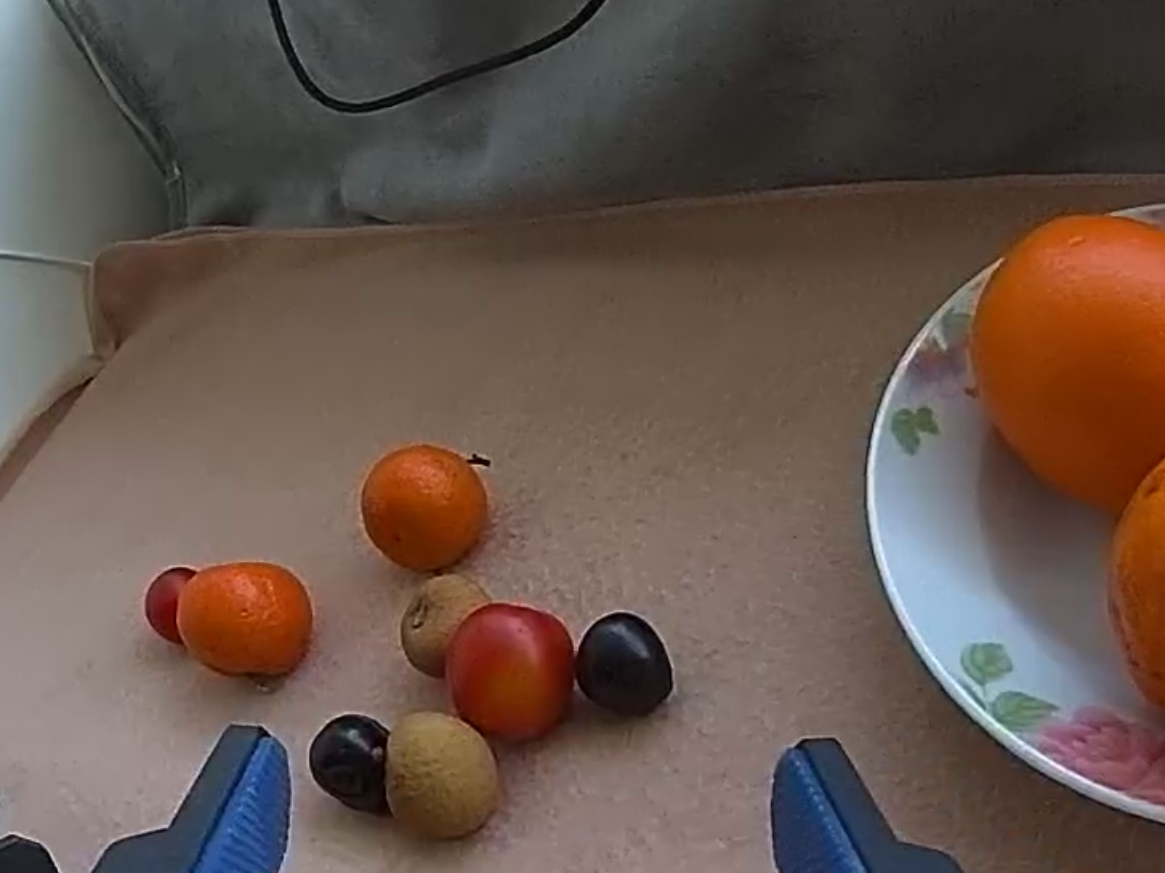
Which side edge, right or left, would the floral plate at column 991, row 569 leave the frame through if it took the longest horizontal path out?
Answer:
left
To push the floral plate at column 991, row 569 off the farther of the photo's left and right edges, which side of it do I poke, left or right?
Answer:
right
